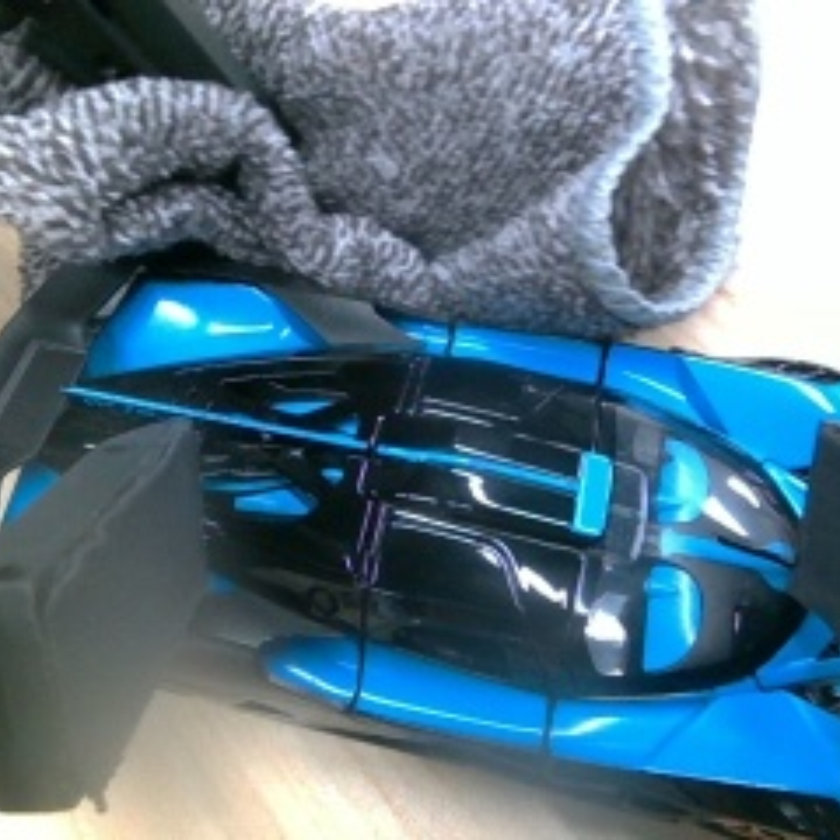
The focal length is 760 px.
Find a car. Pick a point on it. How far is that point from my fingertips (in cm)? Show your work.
Where the fingertips would meet: at (492, 477), depth ~ 11.2 cm
Car: at (502, 502), depth ~ 9.6 cm
Ahead = object depth - fingertip depth = 9.6 - 11.2 = -1.6 cm
Right of the fingertips ~ 0.0 cm
Down from the fingertips ~ 0.2 cm
Total distance = sqrt(ahead**2 + right**2 + down**2) = sqrt((-1.6)**2 + 0.0**2 + 0.2**2) = 1.6 cm
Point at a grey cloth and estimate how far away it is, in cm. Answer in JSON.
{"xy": [502, 183], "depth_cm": 11.6}
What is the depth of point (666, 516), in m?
0.101
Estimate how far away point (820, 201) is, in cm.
16.5
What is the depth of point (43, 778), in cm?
6.1
